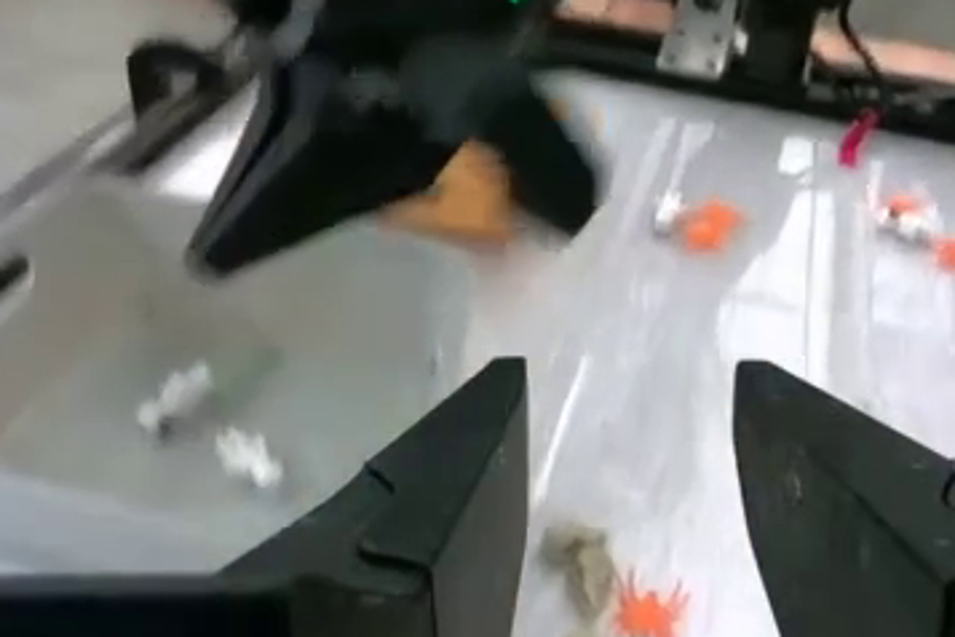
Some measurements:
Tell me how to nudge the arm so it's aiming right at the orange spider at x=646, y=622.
0.9 inches right, 7.3 inches down.
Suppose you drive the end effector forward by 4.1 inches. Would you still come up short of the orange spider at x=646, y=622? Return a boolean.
True
